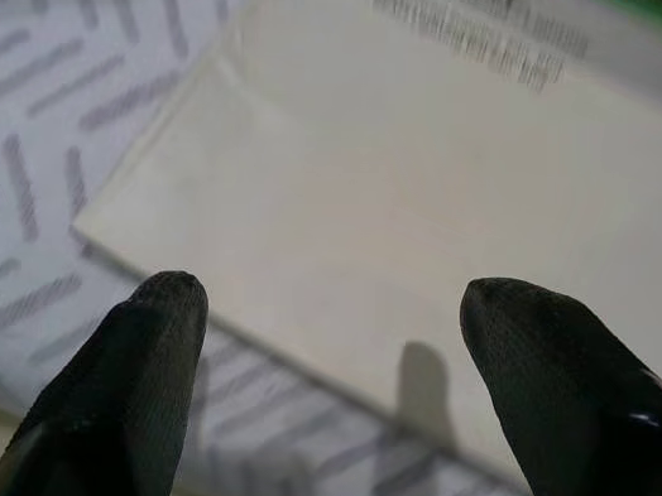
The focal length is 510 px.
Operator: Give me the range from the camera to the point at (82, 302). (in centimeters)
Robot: I'd estimate 14.4 cm.
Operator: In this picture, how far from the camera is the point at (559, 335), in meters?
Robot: Depth: 0.076 m.
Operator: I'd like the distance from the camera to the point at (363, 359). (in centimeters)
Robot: The camera is 14.6 cm from the point at (363, 359).
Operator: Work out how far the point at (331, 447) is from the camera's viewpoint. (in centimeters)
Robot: Looks like 14.1 cm.
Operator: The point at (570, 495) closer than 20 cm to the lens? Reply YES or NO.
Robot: YES.
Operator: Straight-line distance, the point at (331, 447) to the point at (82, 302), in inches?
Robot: 3.2 in
